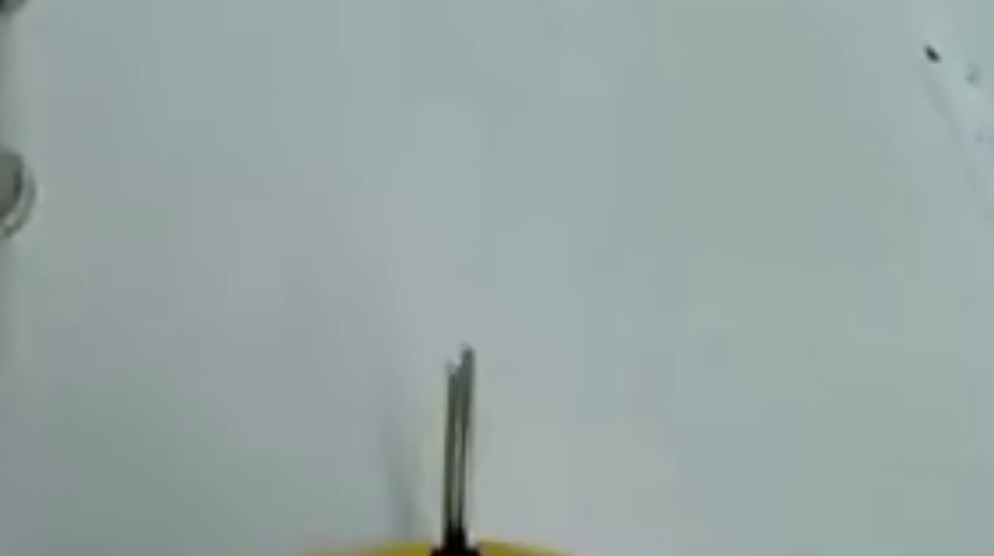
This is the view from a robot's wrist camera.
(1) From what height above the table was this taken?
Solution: about 16.7 cm
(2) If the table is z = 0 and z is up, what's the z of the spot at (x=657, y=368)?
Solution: about 0.0 cm
